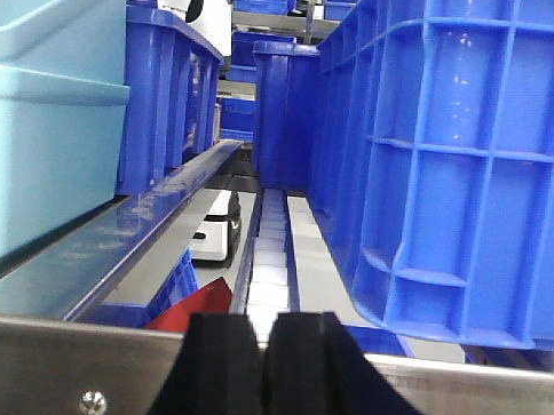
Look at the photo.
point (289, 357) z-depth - 10 centimetres
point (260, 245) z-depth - 43 centimetres
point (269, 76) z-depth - 65 centimetres
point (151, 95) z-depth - 50 centimetres
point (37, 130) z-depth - 33 centimetres
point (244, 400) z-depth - 8 centimetres
